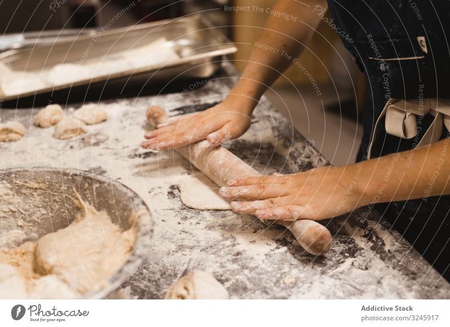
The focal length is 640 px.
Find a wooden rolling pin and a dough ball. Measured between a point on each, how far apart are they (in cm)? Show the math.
Wooden rolling pin: at (238, 168), depth ≈ 89.5 cm
Dough ball: at (197, 287), depth ≈ 73.1 cm
Offset in the image plane ≈ 14.6 cm
Depth offset = 89.5 - 73.1 = 16.4 cm
Total distance = √(offset in the image plane² + depth offset²) = √(14.6² + 16.4²) = 22.0 cm
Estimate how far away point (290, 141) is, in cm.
102.8
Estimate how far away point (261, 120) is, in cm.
110.8
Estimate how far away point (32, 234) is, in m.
0.860
